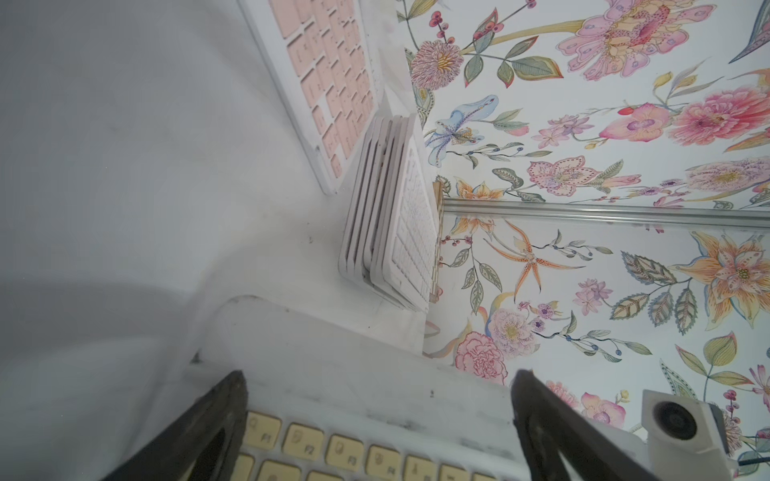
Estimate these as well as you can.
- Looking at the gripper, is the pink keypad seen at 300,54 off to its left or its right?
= left
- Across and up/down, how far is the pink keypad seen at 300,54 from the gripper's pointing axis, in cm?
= left: 4.4, up: 10.4
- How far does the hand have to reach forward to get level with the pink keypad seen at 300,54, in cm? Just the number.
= 11.0
